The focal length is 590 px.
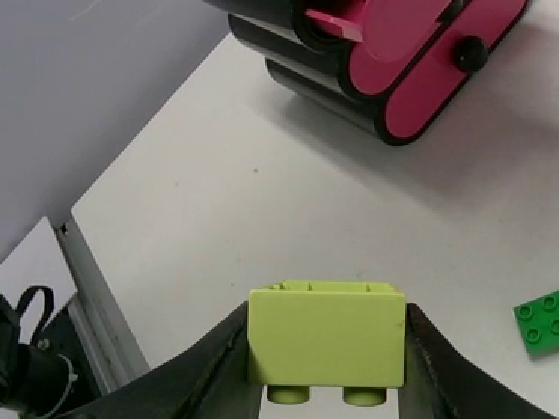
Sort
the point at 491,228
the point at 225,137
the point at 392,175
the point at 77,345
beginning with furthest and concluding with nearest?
1. the point at 225,137
2. the point at 77,345
3. the point at 392,175
4. the point at 491,228

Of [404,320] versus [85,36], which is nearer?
[404,320]

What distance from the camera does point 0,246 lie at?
0.860 metres

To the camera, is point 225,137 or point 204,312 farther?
point 225,137

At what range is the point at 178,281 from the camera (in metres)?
0.618

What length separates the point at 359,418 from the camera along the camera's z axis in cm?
41.3

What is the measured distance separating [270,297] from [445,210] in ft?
1.183

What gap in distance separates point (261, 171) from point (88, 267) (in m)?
0.260

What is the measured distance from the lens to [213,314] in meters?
0.562

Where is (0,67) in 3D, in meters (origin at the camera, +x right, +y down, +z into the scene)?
(-0.329, -0.168, 0.761)

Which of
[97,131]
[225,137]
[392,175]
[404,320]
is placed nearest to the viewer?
[404,320]

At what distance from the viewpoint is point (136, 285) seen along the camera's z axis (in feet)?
2.162

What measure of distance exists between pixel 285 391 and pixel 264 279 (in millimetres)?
420

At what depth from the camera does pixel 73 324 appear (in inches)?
26.96

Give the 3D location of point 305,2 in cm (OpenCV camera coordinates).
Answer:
(1.8, -13.9, 40.8)

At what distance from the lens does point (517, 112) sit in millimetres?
466

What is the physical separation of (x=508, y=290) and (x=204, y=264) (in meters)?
0.318

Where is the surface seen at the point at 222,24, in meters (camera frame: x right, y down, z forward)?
(-0.077, -0.255, 0.855)

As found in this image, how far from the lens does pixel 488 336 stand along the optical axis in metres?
0.383

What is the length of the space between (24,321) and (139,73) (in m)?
0.352

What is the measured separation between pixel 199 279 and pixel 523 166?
32.8 centimetres

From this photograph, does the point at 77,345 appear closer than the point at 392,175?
No

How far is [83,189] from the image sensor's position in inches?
34.44
